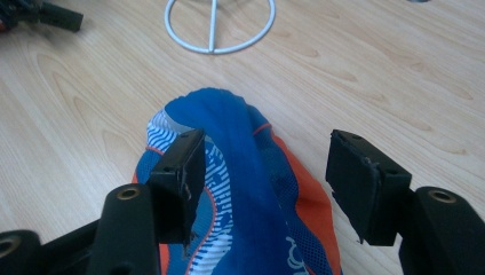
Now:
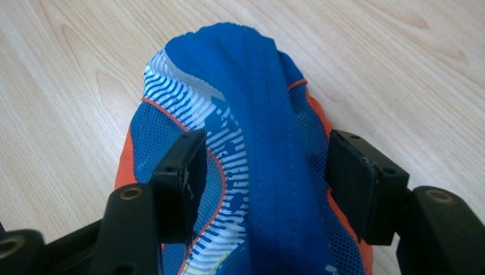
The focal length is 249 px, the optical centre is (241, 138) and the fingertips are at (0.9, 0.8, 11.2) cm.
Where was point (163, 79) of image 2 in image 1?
[162, 131]
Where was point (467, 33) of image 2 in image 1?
[384, 83]
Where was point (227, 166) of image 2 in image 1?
[216, 193]
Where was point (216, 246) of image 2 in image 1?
[211, 255]
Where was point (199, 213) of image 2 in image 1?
[195, 235]
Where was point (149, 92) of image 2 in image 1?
[152, 141]
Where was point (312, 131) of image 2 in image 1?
[278, 159]
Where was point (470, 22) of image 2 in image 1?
[385, 75]
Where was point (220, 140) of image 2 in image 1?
[209, 173]
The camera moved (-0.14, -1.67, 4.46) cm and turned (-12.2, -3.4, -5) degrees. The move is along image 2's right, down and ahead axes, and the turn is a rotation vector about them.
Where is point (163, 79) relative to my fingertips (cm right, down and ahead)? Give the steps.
Match in image 1: (162, 131)
Lens distortion: small
Corrected for the turn = (162, 131) rotated by (12.2, 3.4, 5) degrees = (179, 71)
Shift in x = 179 - 163 = 16 px
Pixels from centre = 179 - 241 = -62 px
Depth = (focal length * move right - pixels from centre * move ahead) / shift = (249 * (-0.14) - (-62) * 4.46) / 16 = (-34.86 - (-276.52)) / 16 = 241.66 / 16 = 15.1 cm
Right of the camera = (x - centre x) * depth / focal length = (163 - 241) * 15.1 / 249 = -4.7 cm
Down from the camera = (y - centre y) * depth / focal length = (79 - 138) * 15.1 / 249 = -3.6 cm
From the fingertips = (right, down, depth) - fingertips = (-4.7, -3.6, 15.1) - (0.9, 0.8, 11.2) = (-5.6, -4.4, 3.9) cm
If I closed now, would that point be between the fingertips? no
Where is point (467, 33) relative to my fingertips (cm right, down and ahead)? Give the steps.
Match in image 1: (384, 83)
Lens distortion: small
Corrected for the turn = (384, 83) rotated by (12.2, 3.4, 5) degrees = (423, 36)
Shift in x = 423 - 467 = -44 px
Pixels from centre = 423 - 241 = 182 px
Depth = (focal length * move right - pixels from centre * move ahead) / shift = (249 * (-0.14) - 182 * 4.46) / (-44) = (-34.86 - 811.72) / (-44) = -846.58 / (-44) = 19.2 cm
Right of the camera = (x - centre x) * depth / focal length = (467 - 241) * 19.2 / 249 = 17.4 cm
Down from the camera = (y - centre y) * depth / focal length = (33 - 138) * 19.2 / 249 = -8.1 cm
From the fingertips = (right, down, depth) - fingertips = (17.4, -8.1, 19.2) - (0.9, 0.8, 11.2) = (16.5, -8.9, 8.0) cm
If I closed now, would that point be between the fingertips? no
